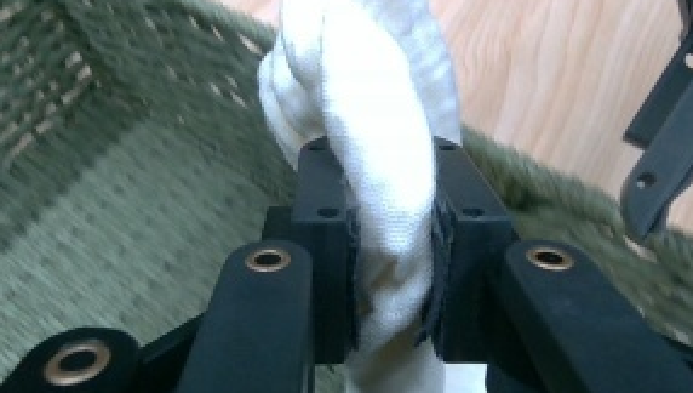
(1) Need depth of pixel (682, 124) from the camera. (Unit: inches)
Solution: The depth is 4.6 in.
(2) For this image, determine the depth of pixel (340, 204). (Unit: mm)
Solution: Roughly 86 mm.
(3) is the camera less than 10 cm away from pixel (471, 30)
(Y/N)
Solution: N
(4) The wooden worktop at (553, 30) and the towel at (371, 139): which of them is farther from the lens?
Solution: It would be the wooden worktop.
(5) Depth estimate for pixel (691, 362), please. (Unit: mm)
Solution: 66 mm or so.
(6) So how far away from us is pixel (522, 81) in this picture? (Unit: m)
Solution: 0.310 m.
